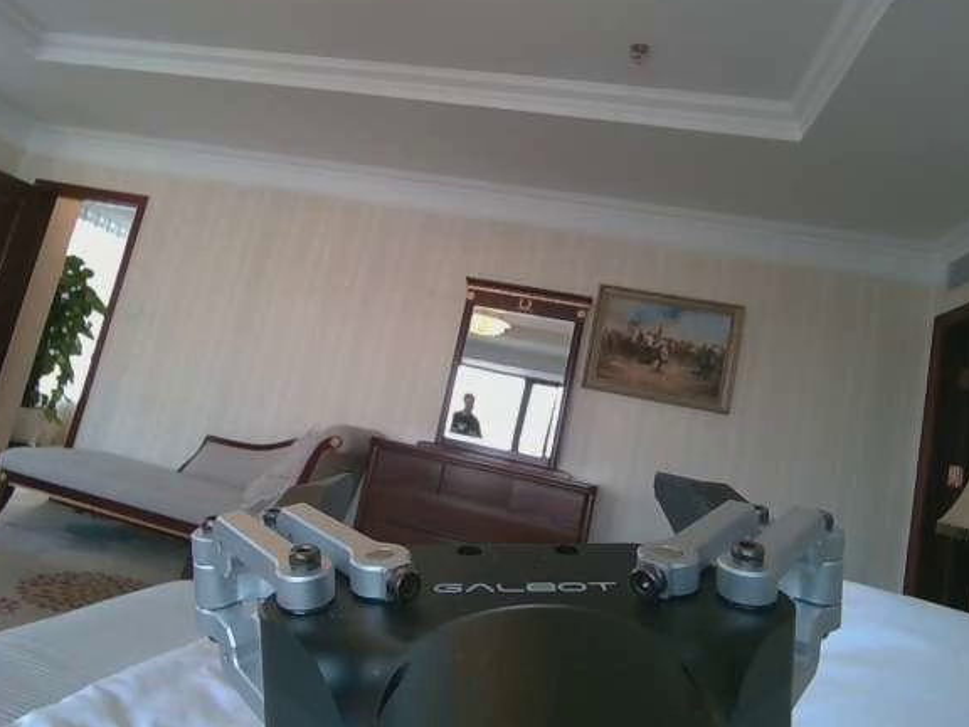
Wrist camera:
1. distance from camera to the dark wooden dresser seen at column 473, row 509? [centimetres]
320.4 centimetres
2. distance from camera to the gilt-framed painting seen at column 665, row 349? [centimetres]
363.3 centimetres
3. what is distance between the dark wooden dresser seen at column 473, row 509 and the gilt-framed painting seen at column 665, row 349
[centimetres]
137.0 centimetres
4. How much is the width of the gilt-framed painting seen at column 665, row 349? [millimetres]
787 millimetres
